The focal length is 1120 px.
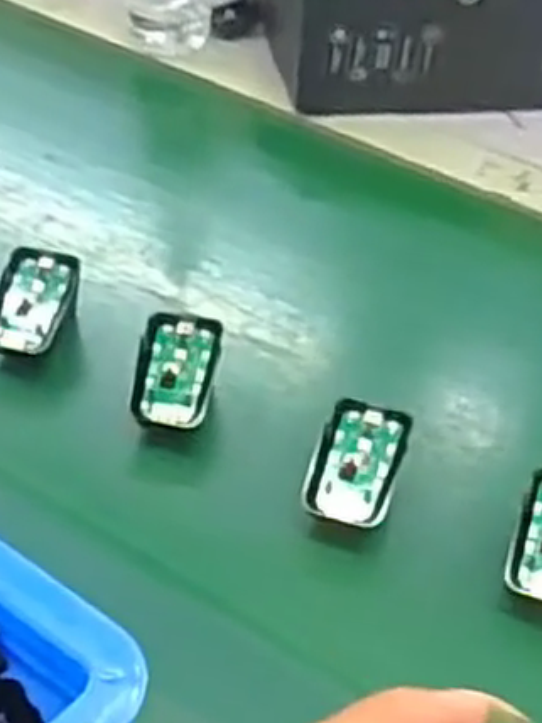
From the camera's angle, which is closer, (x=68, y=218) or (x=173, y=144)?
(x=68, y=218)

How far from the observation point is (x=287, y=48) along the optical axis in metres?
0.884

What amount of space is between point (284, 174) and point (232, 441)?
402 millimetres

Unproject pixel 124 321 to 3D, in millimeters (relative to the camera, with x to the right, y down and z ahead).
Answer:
(-91, -23, 705)

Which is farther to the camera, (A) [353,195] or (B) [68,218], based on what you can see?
(A) [353,195]

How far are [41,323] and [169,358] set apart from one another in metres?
0.087

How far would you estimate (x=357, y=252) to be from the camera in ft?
3.210

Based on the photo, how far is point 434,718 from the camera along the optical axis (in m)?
0.227

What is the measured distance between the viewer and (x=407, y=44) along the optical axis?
855 millimetres

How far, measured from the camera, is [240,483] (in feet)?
2.095

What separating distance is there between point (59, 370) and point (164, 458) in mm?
93

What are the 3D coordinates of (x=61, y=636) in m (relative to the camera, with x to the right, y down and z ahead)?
(-0.067, 0.087, 0.346)

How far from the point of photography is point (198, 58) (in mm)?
960

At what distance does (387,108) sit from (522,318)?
187 mm

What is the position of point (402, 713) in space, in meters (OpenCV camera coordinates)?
(0.028, 0.074, 0.226)

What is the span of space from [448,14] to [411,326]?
0.784ft

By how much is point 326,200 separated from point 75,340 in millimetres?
351

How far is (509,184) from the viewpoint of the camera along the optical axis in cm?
82.0

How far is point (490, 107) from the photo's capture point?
893mm

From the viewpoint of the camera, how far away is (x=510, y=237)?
0.881 m
